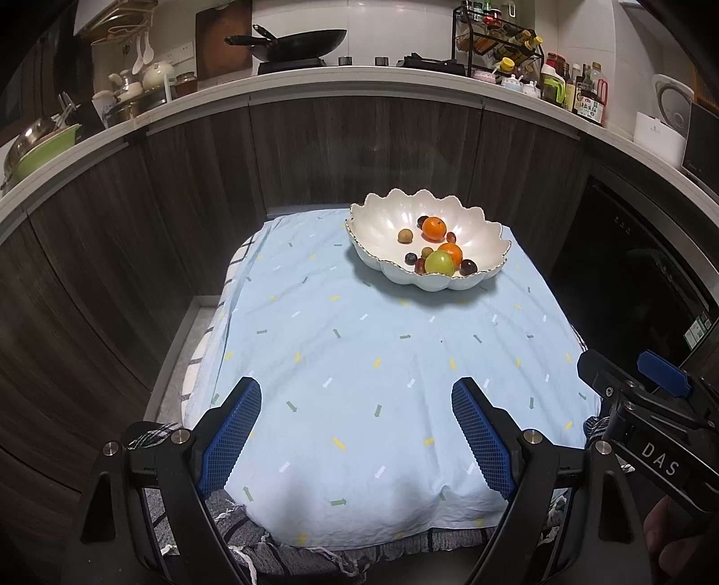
Which is nearer to us in this shot, pixel [283, 517] or the small tan fruit seen at [405, 236]? Answer: pixel [283, 517]
What's the distance to the pale blue cloth seen at [360, 360] from the camera position? Answer: approx. 333 millimeters
How long would a straight line from the green apple seen at [438, 263] to pixel [157, 107] be? Answer: approx. 810 millimeters
What's the depth of the green apple seen at [438, 263] in this frame? Answer: approx. 400 millimeters
Hey, which is nearer the camera, pixel [450, 421] or pixel [391, 375]? Answer: pixel [450, 421]
